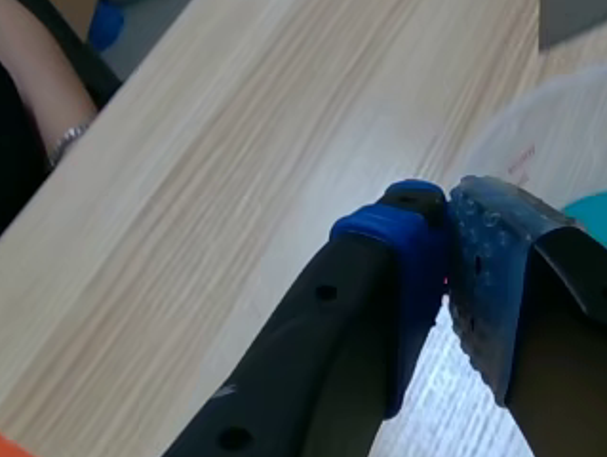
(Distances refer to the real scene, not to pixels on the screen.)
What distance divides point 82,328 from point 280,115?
0.445 feet

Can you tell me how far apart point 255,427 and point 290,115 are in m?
0.312

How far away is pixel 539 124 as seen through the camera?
8.71 inches

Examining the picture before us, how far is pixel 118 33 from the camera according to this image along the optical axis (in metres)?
1.779

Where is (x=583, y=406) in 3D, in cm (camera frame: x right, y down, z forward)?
(3.3, 2.1, 8.7)

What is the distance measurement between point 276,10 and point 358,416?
0.363m

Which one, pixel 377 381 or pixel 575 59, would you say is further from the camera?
pixel 575 59

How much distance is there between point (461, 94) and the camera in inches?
13.36

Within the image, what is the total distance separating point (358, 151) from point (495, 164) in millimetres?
129

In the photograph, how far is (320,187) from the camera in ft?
1.116

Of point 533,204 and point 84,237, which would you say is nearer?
point 533,204

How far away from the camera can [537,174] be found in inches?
9.22

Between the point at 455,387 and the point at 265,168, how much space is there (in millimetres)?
146

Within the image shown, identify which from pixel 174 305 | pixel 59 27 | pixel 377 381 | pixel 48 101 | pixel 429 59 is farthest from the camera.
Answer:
pixel 59 27

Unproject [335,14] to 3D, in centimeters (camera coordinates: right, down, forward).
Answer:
(1.8, -11.7, 40.4)

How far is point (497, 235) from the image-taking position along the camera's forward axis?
10.5 centimetres

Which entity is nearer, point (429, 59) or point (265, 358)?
point (265, 358)

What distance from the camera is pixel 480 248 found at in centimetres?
11.1

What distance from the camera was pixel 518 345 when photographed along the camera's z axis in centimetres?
10.4

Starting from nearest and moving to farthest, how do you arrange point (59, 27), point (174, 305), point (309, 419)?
1. point (309, 419)
2. point (174, 305)
3. point (59, 27)

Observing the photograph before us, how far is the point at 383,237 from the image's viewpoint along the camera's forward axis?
10.5cm

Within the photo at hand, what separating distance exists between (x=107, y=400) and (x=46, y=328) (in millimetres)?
57

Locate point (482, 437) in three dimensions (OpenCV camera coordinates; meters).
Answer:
(0.061, 0.071, 0.253)
